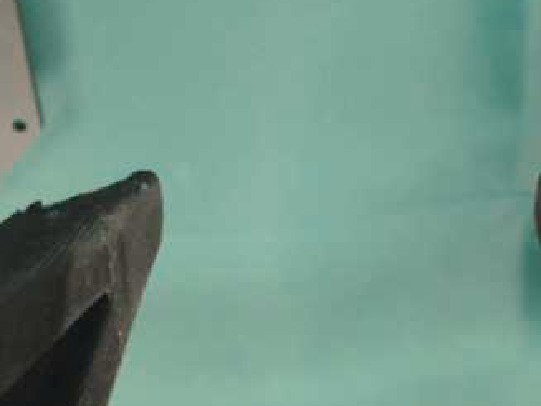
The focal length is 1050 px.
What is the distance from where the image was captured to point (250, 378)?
469 mm

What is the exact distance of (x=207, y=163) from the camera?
0.413 meters

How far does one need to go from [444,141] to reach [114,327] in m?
0.283

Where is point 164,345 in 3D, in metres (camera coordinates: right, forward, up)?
(-0.045, 0.457, -0.061)

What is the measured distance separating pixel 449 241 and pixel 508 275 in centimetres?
3.3

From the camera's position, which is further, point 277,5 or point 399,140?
point 399,140

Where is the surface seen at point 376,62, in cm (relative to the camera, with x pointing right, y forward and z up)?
(4.0, 39.5, 5.3)

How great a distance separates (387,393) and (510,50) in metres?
0.170

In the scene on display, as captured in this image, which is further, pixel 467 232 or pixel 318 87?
pixel 467 232

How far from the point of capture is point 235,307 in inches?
17.67

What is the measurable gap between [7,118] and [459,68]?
0.553 ft

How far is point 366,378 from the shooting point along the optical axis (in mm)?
472

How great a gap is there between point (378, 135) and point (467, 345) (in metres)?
0.115

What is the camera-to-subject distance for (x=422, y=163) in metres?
0.418

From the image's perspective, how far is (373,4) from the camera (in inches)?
15.08

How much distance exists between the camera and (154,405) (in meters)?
0.474

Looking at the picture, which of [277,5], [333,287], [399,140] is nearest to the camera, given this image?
[277,5]

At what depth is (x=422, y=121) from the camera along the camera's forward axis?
16.09 inches

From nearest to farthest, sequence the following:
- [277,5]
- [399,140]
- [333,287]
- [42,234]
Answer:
1. [42,234]
2. [277,5]
3. [399,140]
4. [333,287]

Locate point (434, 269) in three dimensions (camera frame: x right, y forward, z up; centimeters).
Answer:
(6.9, 44.4, -2.8)

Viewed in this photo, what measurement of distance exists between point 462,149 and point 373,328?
0.303 ft

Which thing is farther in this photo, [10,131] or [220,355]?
[220,355]

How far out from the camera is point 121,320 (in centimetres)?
15.1
